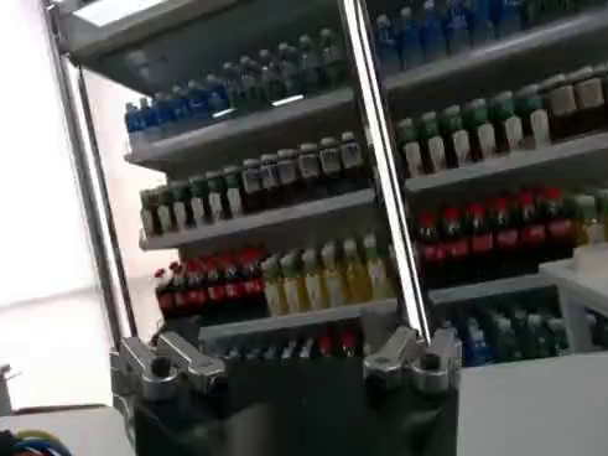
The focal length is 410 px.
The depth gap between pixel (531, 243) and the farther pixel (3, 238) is one hundred fifteen centimetres.
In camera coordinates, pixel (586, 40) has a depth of one hundred thirty-four centimetres.
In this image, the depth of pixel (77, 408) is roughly two hundred thirty-four centimetres.
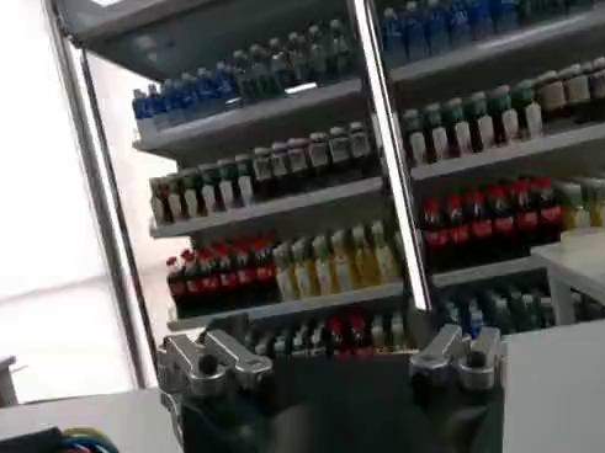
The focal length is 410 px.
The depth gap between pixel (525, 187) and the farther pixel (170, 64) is fifty centimetres.
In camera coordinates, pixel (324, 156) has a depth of one hundred forty-three centimetres.
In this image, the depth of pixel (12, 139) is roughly two hundred forty-four centimetres.
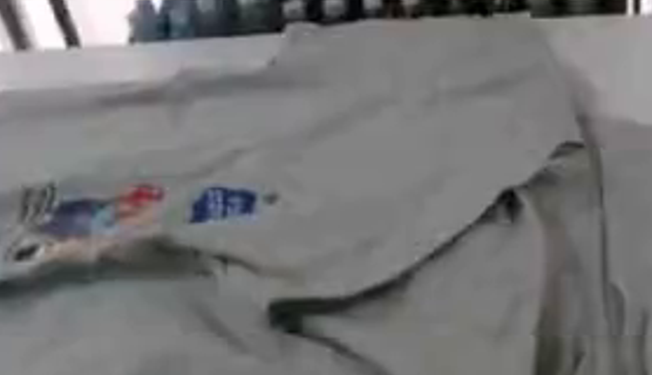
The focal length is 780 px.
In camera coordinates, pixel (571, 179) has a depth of thirty-eight centimetres.
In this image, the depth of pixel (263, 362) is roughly thirty-one centimetres.
